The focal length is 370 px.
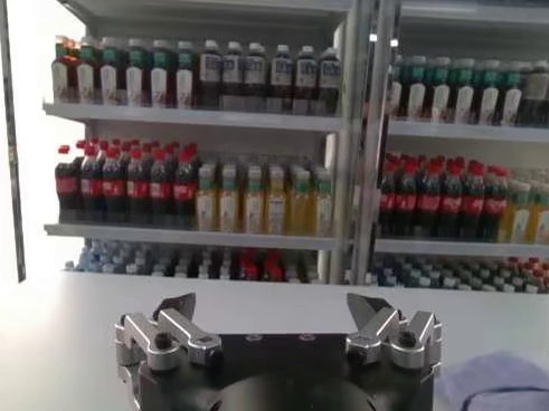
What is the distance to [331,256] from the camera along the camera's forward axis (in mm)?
1170

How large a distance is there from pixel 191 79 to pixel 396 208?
729 millimetres

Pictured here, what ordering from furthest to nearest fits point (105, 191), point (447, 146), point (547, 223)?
1. point (447, 146)
2. point (547, 223)
3. point (105, 191)

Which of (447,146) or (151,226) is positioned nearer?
(151,226)

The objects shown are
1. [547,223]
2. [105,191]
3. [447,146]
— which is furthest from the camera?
[447,146]

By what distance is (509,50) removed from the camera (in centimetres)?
143.6

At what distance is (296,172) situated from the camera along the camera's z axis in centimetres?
114.2

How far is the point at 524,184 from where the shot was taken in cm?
118.6

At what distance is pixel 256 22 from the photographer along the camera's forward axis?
128.5 cm

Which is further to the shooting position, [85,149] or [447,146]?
[447,146]

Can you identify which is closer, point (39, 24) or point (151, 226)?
point (151, 226)

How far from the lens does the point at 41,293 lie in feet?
1.63

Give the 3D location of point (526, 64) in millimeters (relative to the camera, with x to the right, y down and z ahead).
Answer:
(763, -429, 1173)

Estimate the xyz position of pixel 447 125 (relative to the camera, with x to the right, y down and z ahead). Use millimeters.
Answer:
(509, -235, 1122)

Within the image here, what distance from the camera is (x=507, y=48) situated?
142.8 centimetres

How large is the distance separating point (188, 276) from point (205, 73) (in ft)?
2.07

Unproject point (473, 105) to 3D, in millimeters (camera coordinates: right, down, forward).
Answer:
(610, -307, 1175)

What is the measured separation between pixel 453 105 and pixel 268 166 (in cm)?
59.7

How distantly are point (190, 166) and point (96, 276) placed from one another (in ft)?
1.91

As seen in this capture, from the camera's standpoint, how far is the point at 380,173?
3.367 feet

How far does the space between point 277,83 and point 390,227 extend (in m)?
0.56

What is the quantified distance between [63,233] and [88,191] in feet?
0.51

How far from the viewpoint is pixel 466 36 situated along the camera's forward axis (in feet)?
4.34
